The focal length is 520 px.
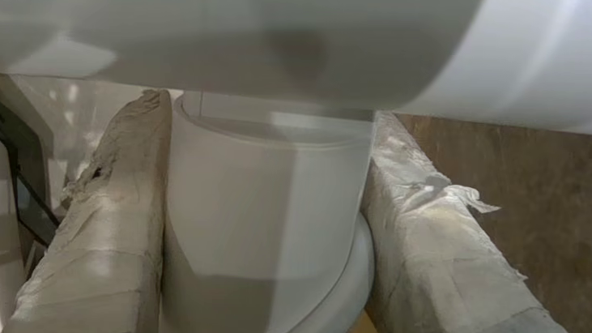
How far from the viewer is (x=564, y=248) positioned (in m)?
0.486

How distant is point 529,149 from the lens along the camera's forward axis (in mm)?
512

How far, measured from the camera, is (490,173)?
566 millimetres

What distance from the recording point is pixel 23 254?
59.2cm

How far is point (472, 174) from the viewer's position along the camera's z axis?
0.595 meters
